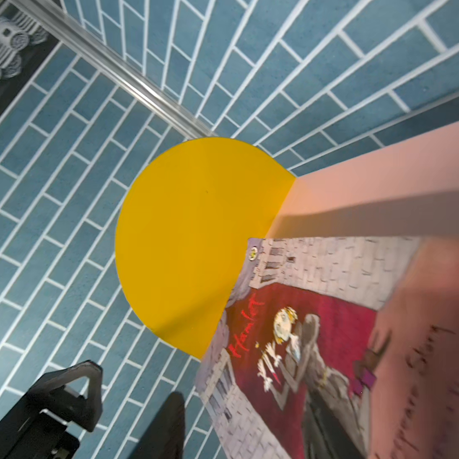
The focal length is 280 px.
<question>How far should the hand move laterally to line up with the red-pink-grey illustrated cover near (353,361)?</question>
<answer>Right 4.9 centimeters.</answer>
<question>How far in the gripper's pointing direction does the red-pink-grey illustrated cover near (353,361) lie beyond the fingertips?</question>
<answer>2.4 centimeters.</answer>
